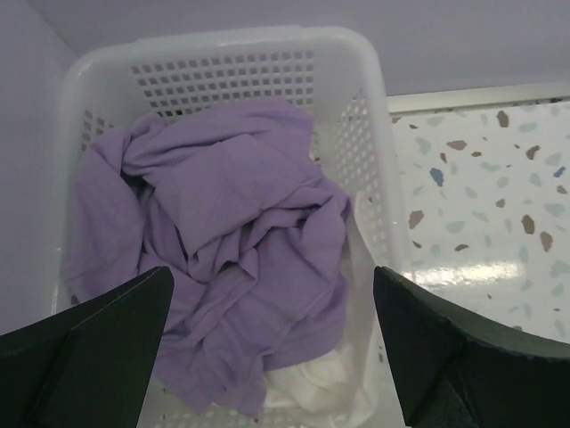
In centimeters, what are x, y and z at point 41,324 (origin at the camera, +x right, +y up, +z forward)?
(-6.2, -2.7, 8.6)

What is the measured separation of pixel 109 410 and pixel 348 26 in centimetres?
31.1

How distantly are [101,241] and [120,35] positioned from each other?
17.2 centimetres

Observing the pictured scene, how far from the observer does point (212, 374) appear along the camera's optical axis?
0.279 metres

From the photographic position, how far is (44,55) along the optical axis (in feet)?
0.874

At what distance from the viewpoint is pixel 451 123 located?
38.0cm

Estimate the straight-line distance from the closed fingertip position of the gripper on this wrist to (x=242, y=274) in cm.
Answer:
13.3

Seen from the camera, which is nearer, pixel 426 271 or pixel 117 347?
pixel 117 347

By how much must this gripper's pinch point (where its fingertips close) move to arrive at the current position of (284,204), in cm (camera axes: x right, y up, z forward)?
(0.3, 3.4, 12.5)

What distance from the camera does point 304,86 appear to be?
0.334 meters

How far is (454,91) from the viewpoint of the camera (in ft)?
1.273

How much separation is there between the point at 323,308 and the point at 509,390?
22.0 centimetres

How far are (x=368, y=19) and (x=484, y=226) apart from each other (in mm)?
231

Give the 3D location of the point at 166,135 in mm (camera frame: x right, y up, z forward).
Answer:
(-104, 68, 290)

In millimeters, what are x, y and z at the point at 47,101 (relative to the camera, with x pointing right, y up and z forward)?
(-189, 90, 267)

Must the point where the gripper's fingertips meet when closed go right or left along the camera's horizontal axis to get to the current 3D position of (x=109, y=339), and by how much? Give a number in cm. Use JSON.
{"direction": "left", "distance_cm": 4.2}

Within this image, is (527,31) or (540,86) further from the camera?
(540,86)

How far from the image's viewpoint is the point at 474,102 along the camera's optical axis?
0.385 meters

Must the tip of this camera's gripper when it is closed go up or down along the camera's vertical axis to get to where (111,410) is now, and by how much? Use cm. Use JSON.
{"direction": "down", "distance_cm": 3.0}

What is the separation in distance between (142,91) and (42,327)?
290 millimetres

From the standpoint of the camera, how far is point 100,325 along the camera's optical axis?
3.56 inches

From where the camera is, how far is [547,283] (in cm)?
34.0

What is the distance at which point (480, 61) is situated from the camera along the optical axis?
0.354 metres

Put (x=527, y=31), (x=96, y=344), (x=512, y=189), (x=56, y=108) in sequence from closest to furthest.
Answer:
(x=96, y=344), (x=56, y=108), (x=527, y=31), (x=512, y=189)

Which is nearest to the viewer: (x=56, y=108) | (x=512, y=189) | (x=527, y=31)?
(x=56, y=108)

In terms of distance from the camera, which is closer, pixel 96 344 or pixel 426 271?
pixel 96 344

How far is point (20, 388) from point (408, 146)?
0.375 meters
